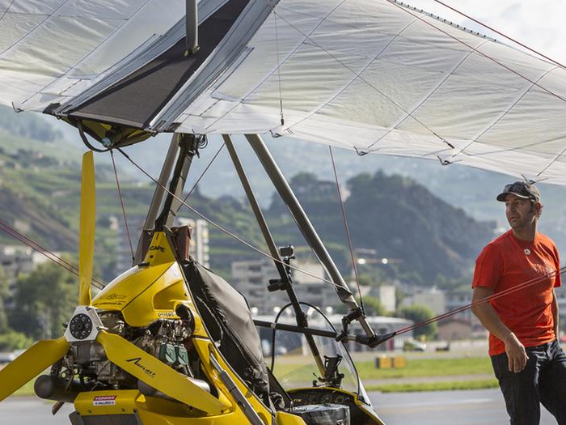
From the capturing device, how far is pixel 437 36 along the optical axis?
8.77 meters

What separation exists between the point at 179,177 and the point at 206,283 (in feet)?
2.96

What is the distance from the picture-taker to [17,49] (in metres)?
9.06

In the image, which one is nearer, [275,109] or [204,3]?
[275,109]

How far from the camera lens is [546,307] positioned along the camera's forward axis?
360 inches

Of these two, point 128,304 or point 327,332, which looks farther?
point 327,332

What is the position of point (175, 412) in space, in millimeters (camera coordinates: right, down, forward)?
(-643, 1201, 7335)

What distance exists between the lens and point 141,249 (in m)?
8.23

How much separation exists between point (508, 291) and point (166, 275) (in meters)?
2.64

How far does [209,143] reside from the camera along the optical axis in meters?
9.08

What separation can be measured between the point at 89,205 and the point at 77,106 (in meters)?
0.65

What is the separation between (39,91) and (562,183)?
3.55 metres

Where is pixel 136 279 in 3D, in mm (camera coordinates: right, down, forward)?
(-902, 412, 7517)

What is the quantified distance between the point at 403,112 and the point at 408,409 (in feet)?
62.4

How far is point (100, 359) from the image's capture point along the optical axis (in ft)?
24.1

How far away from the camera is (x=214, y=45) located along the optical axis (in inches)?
336

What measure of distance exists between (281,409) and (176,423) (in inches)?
43.6

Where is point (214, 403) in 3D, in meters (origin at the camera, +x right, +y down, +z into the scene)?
(-0.41, 1.14, 7.28)

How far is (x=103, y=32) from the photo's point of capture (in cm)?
933

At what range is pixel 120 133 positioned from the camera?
25.8 ft
